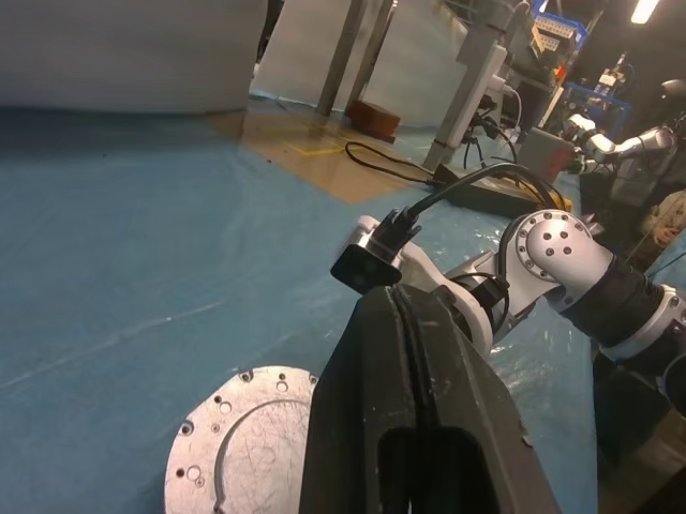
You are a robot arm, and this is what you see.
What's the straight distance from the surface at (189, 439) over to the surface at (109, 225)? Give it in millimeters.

About 256 mm apart.

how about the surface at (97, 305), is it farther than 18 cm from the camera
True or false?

true

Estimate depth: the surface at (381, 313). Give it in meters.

Depth: 0.081 m.

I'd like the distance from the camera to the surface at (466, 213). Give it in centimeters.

It's roughly 76.3 cm from the lens.

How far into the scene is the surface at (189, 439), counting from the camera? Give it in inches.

It's roughly 7.1 in from the lens.

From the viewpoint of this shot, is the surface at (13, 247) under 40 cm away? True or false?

true

